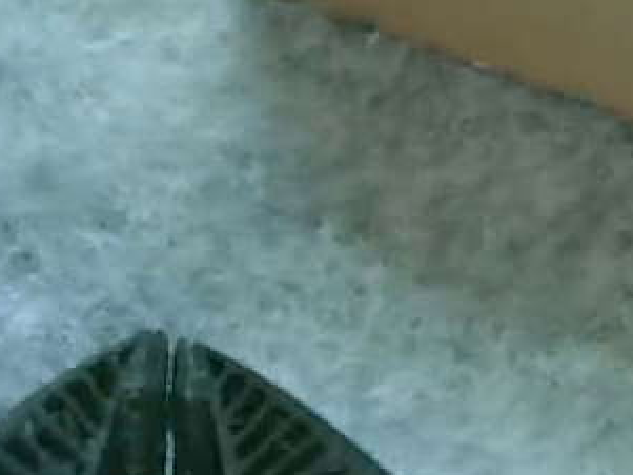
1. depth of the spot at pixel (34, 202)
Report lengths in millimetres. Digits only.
135
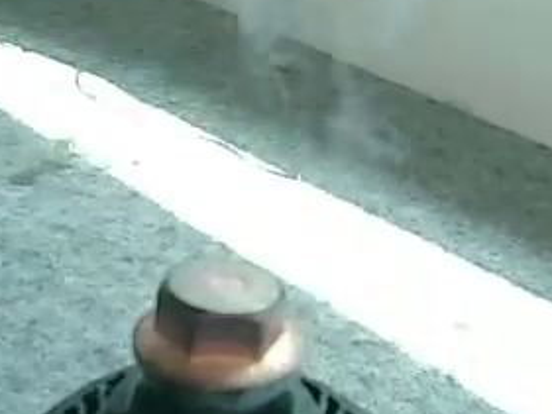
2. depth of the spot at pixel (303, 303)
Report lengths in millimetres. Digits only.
335
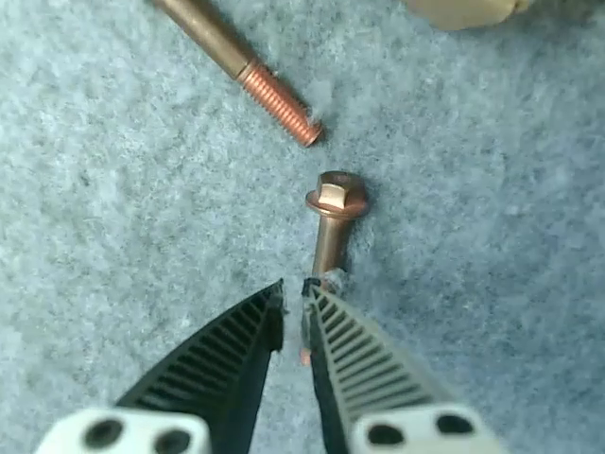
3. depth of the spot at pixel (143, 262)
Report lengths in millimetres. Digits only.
156
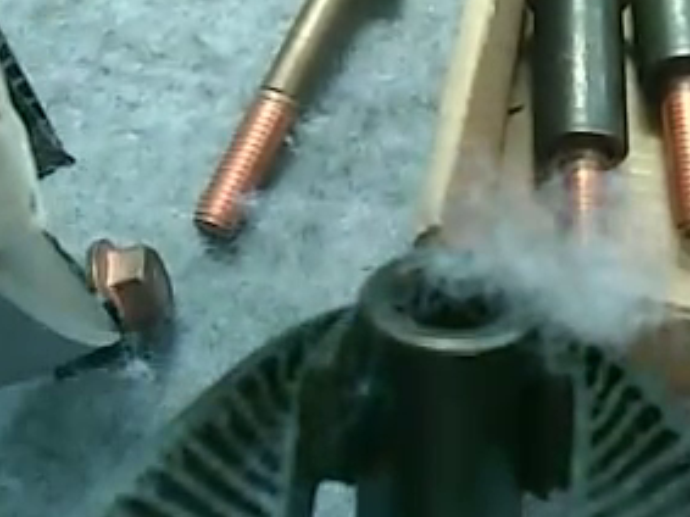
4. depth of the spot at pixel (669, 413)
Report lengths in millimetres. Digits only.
105
